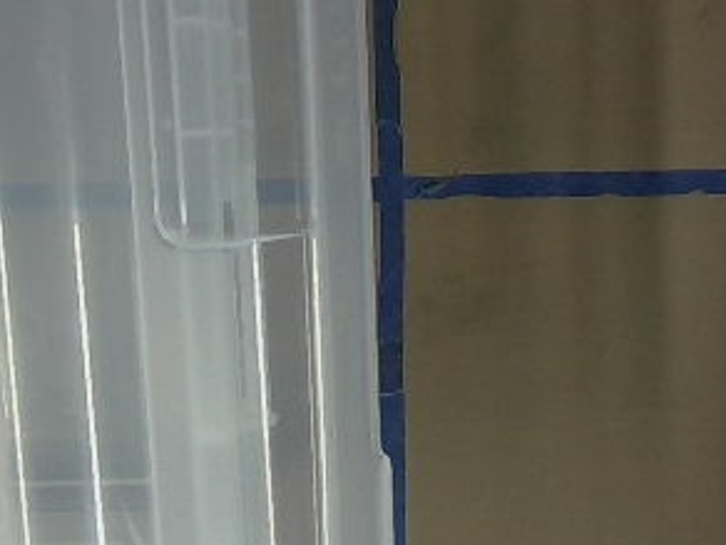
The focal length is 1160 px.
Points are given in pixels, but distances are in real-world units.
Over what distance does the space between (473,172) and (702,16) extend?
108mm

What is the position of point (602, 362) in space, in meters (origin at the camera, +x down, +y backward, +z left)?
(0.037, -0.477, -0.099)

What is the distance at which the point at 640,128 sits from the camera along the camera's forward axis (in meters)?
0.47

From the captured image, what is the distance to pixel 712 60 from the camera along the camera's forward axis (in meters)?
0.46

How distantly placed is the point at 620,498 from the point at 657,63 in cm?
17.9

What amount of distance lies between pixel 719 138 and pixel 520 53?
87 mm

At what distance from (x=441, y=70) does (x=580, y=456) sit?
16.9cm

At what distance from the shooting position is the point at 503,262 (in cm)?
47.2

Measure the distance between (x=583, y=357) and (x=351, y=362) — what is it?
0.19 metres

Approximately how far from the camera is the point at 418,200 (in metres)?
0.47

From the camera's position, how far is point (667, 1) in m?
0.46

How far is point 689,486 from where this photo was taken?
0.48 m

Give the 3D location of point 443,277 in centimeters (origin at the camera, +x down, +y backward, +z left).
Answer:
(0.2, -47.2, -3.3)

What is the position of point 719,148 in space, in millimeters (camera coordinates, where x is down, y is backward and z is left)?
(-50, -465, -142)

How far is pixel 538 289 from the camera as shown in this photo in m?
0.47

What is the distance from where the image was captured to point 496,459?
0.48 meters

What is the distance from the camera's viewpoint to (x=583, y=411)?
47.9 cm
